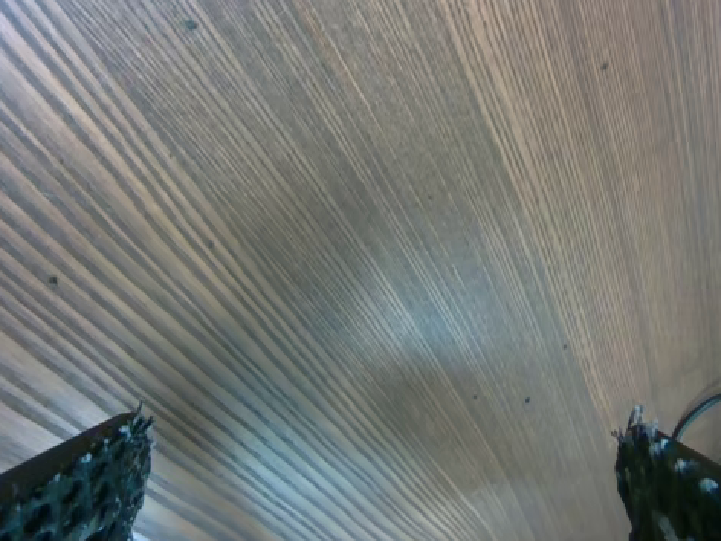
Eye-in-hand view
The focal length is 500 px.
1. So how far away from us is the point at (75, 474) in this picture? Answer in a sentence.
Relative to the camera, the point at (75, 474) sits at a depth of 76 mm.
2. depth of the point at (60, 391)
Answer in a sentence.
Along the camera's viewing axis, the point at (60, 391) is 219 mm out.
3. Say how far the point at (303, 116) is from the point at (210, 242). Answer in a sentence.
Taking depth into account, the point at (303, 116) and the point at (210, 242) are 65 mm apart.
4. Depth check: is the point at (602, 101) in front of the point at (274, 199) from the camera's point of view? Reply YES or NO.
NO
